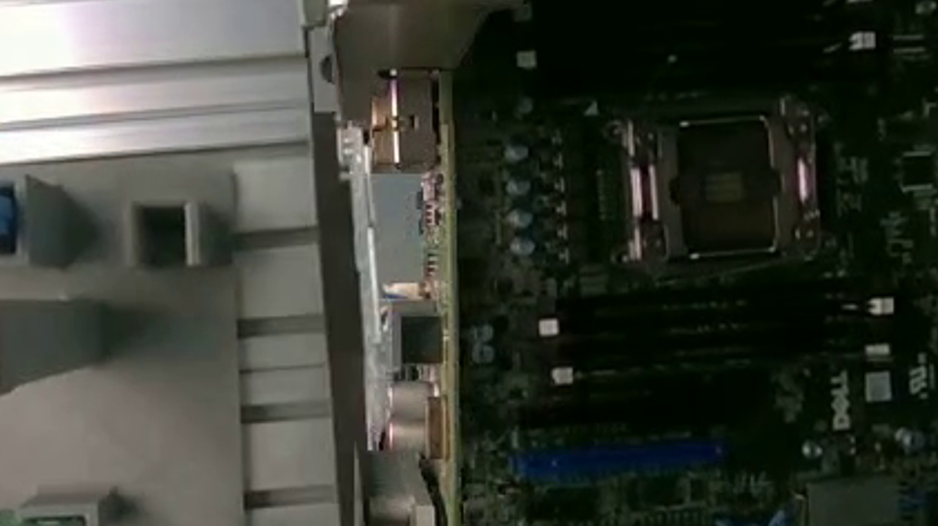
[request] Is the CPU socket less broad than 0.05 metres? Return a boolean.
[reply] False
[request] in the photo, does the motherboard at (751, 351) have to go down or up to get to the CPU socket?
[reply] Up
